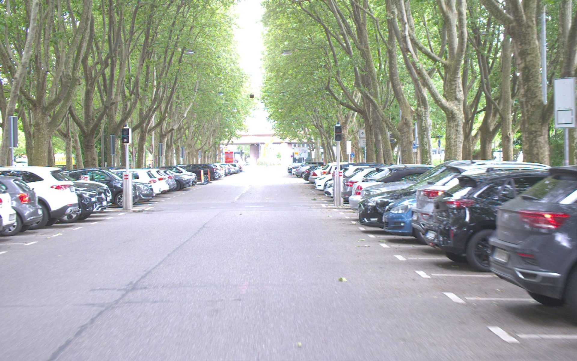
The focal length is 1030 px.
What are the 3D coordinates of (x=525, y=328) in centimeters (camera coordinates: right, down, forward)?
(221, 139, 949)

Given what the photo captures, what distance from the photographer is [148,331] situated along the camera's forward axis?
942 cm

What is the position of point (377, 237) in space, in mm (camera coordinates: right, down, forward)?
(1842, 1219, 20947)

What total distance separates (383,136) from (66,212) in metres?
52.1

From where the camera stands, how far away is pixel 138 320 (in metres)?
9.97

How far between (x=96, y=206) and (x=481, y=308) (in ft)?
65.2

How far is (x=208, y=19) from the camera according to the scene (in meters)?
76.6

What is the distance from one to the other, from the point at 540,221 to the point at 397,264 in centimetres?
585

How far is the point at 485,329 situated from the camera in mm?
9381

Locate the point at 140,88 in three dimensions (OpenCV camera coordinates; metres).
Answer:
(-11.18, -6.74, 78.98)

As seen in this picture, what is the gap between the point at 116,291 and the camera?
12542 mm

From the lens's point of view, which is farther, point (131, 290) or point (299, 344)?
point (131, 290)

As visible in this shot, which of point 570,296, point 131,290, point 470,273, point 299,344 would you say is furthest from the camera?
point 470,273

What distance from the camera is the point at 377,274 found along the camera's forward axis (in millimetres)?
14094

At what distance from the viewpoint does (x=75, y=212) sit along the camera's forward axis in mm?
26750

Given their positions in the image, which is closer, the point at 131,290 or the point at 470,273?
the point at 131,290

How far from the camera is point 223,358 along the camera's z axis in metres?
7.98

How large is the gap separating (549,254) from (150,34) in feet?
230

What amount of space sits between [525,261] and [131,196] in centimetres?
3046

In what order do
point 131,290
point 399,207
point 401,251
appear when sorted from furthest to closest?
point 399,207 > point 401,251 > point 131,290

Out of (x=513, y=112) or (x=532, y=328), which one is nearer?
(x=532, y=328)

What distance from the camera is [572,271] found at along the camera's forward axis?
9.36 meters

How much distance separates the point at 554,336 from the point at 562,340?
0.78 ft
